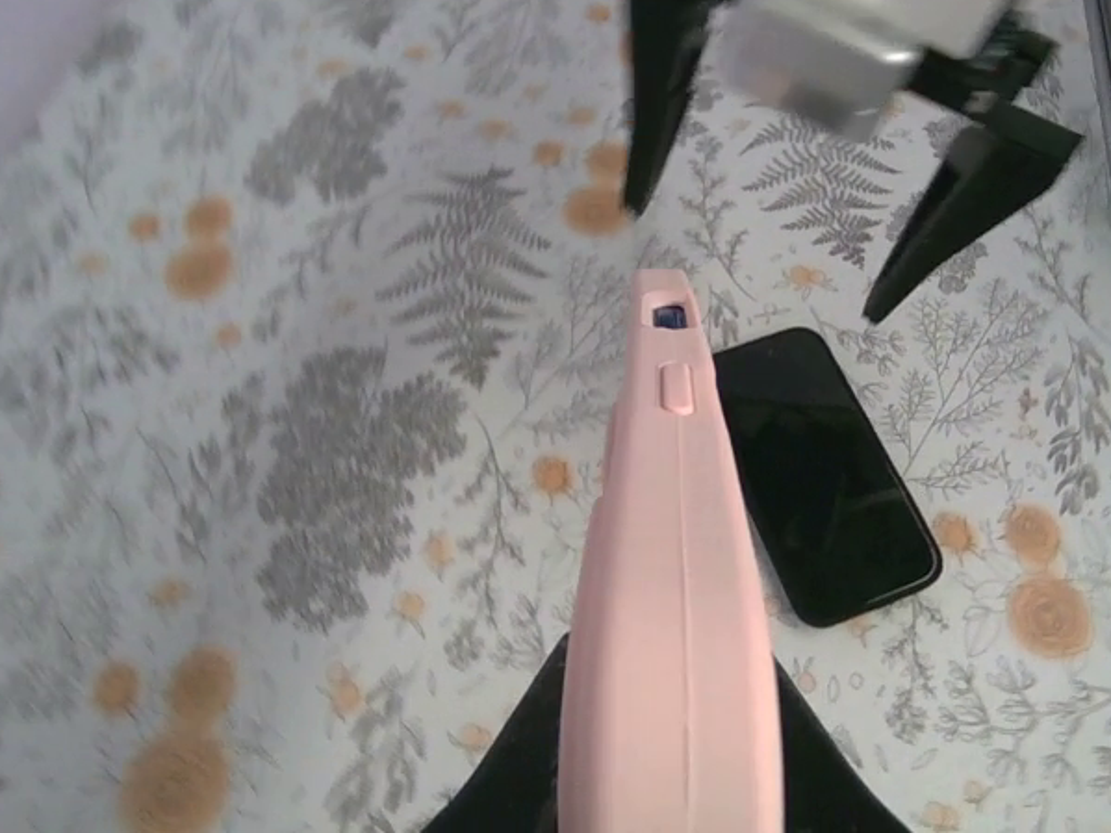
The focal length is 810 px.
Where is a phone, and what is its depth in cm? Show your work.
Pixel: (830, 507)
Opposite edges: (752, 342), (878, 605)
Size in the image = √((878 - 752)² + (605 - 342)²) = 292 px
Real size ≈ 14.9 cm
Depth = focal length · real size / size in the image = 810 · 14.9 / 292 = 41.3 cm
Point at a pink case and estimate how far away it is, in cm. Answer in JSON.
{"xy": [672, 750], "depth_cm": 6.1}
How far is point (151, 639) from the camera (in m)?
0.374
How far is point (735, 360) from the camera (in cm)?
43.1
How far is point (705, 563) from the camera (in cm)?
7.5
